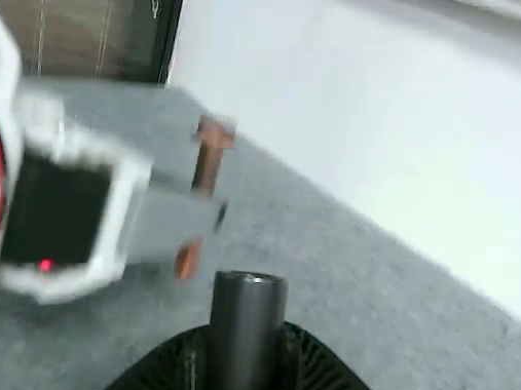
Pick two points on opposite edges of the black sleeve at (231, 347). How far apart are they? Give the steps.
Real size ≈ 1.9 cm
Edge pixels: (205, 344), (279, 353)
Apparent size = √((279 − 205)² + (353 − 344)²) = 75 px
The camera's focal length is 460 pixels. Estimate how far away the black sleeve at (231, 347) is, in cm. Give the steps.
Depth = focal length × real size / apparent size = 460 × 1.9 / 75 = 11.7 cm
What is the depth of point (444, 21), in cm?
43.9
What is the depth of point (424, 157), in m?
0.476
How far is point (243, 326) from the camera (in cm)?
11.6
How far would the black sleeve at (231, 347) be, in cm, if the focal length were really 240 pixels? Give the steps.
Depth = focal length × real size / apparent size = 240 × 1.9 / 75 = 6.1 cm
